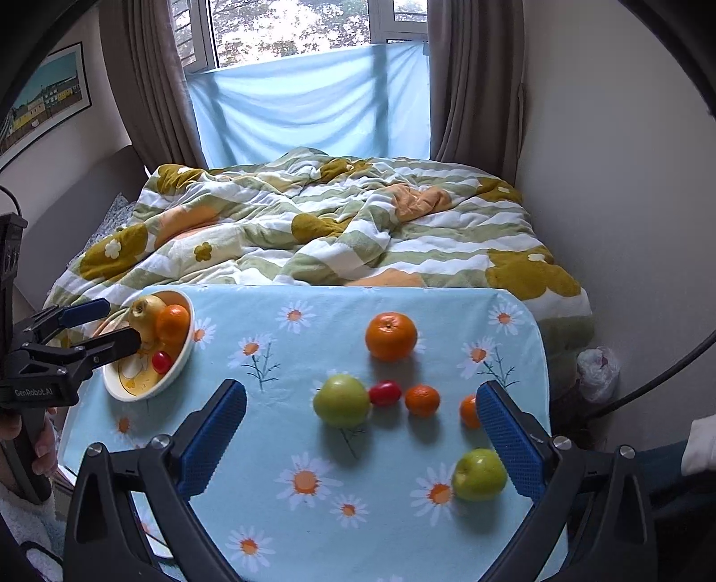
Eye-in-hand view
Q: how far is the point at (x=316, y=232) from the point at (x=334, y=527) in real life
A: 690 mm
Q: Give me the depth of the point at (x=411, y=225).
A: 806 mm
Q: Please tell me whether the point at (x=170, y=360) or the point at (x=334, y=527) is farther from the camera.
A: the point at (x=170, y=360)
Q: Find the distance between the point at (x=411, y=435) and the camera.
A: 258 mm
